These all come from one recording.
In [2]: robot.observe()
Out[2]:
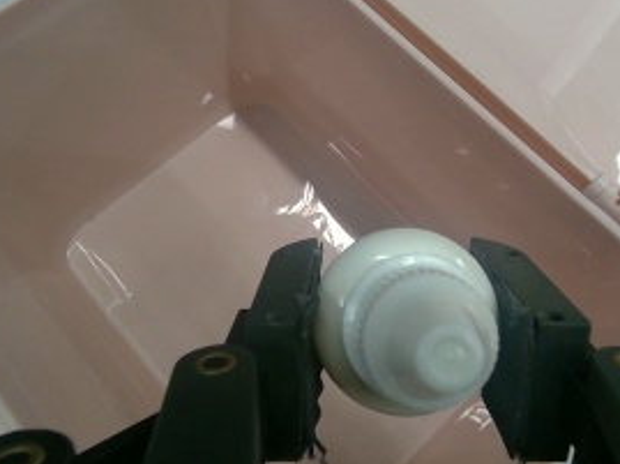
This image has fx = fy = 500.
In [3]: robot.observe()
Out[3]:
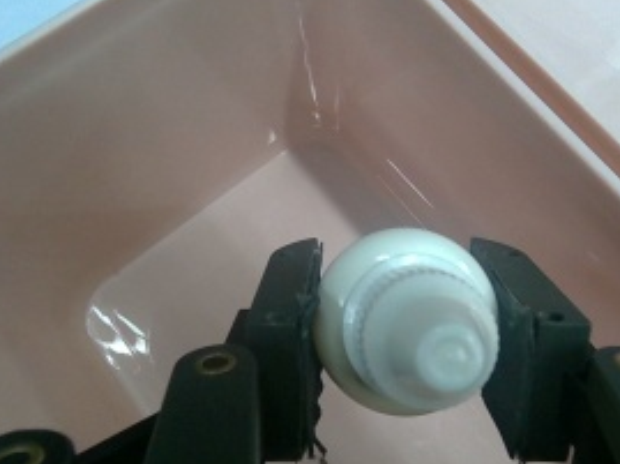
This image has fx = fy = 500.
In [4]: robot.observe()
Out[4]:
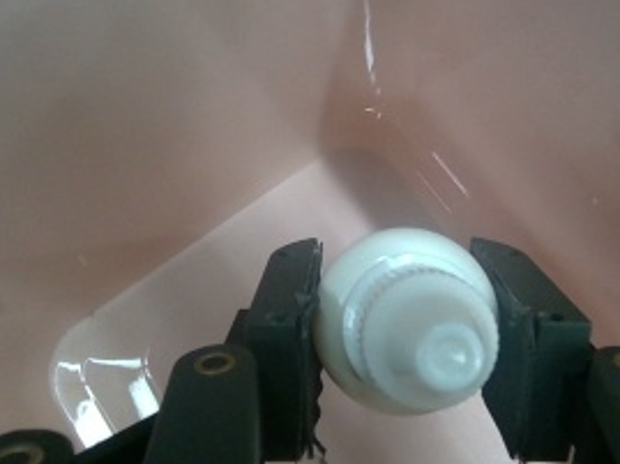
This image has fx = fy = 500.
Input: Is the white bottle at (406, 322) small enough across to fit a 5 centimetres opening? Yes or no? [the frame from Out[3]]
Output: Yes.
